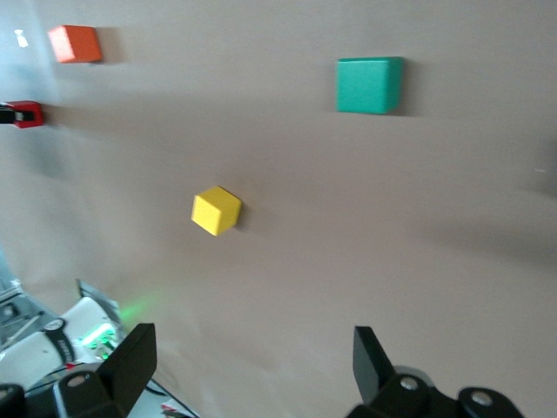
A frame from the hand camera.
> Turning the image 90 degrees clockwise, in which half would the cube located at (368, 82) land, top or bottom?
Bottom
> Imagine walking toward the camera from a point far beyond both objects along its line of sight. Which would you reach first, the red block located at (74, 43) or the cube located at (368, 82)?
The red block
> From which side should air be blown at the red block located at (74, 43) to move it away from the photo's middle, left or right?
Right
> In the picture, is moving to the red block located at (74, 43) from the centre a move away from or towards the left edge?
Towards
